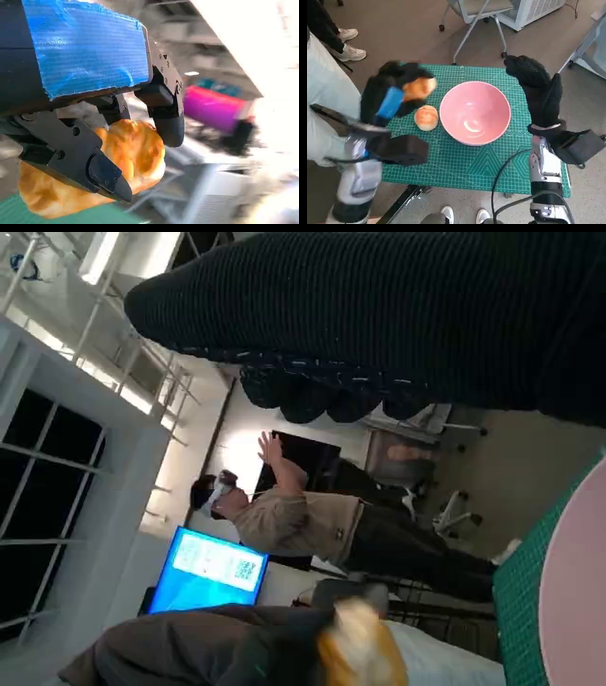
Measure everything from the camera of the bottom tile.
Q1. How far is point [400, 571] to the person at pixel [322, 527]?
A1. The Euclidean distance from point [400, 571] to the person at pixel [322, 527] measures 0.334 metres.

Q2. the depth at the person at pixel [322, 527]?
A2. From where the picture was taken, the person at pixel [322, 527] is about 1.366 metres away.

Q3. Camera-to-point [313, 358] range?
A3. The distance between the lens and point [313, 358] is 0.099 metres.

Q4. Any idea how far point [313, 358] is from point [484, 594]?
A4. distance from point [313, 358] to point [484, 594] is roughly 1.578 metres

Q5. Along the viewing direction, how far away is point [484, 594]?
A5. The camera's distance to point [484, 594] comes out to 1.418 metres.

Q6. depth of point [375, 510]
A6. Seen from the camera, point [375, 510] lies at a depth of 1.405 metres.

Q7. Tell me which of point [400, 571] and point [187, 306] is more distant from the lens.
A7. Comparing point [187, 306] and point [400, 571], the more distant object is point [400, 571].

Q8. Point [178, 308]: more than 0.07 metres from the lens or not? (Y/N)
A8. Y

